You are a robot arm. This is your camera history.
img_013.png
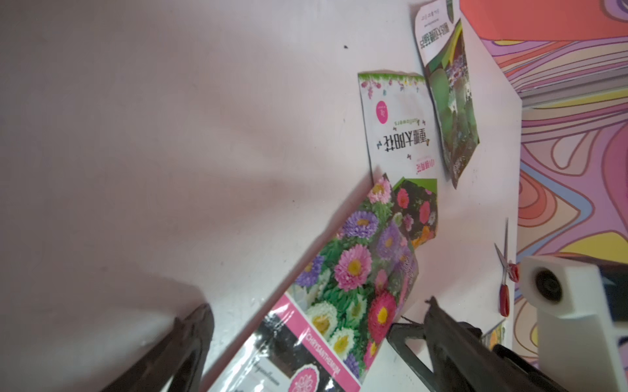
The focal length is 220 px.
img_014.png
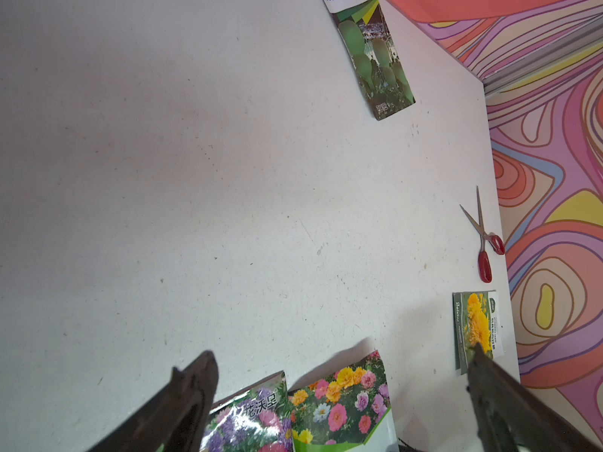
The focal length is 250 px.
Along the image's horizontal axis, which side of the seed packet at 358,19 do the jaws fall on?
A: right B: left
B
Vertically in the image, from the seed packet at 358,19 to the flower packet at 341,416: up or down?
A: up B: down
B
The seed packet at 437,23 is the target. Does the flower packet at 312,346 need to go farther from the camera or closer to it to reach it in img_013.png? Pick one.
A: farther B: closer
A
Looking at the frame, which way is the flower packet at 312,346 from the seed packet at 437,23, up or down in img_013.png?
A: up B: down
B
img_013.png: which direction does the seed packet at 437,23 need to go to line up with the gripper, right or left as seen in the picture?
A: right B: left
B
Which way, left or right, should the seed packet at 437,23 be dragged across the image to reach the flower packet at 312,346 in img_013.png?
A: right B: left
B
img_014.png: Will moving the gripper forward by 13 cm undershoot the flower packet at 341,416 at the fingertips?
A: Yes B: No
B
